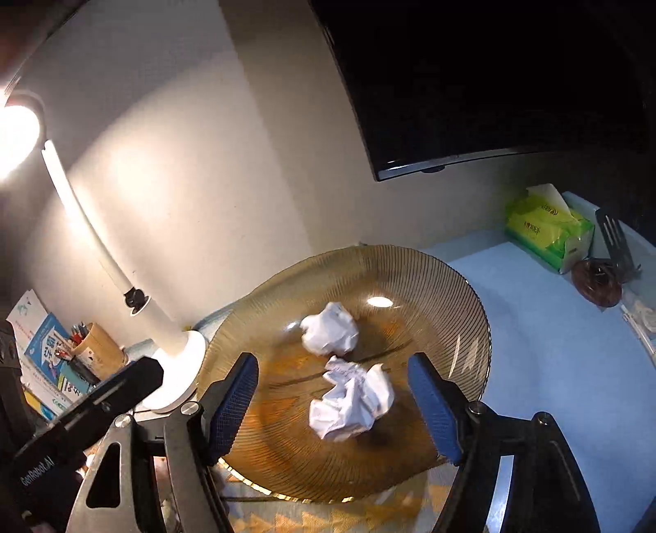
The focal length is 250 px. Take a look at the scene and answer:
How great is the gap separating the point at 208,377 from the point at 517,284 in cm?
38.9

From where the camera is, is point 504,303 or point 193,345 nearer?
point 504,303

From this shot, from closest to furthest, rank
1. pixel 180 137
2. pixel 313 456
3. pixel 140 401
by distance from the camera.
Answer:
pixel 140 401 < pixel 313 456 < pixel 180 137

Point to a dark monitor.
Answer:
(492, 82)

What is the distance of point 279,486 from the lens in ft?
0.43

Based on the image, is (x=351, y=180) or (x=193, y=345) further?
(x=193, y=345)

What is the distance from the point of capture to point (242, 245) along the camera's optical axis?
1.158ft

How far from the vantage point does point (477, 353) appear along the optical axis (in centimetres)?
16.2

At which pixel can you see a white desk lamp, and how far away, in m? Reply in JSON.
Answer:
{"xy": [172, 349], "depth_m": 0.348}

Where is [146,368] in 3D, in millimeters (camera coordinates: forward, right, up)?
(98, -93, -39)

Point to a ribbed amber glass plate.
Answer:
[451,287]

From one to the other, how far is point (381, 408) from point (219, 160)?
0.34 metres

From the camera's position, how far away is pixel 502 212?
359mm

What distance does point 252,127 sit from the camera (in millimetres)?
258

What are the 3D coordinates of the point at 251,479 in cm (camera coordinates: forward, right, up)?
(13.2, -5.5, -13.1)

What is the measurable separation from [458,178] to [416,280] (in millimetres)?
195

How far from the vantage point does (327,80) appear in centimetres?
23.2

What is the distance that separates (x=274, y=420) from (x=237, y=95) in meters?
0.38

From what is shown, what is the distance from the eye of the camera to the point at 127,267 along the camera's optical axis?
13.19 inches

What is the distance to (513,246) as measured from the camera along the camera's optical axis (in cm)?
32.5

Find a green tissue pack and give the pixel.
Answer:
(545, 226)
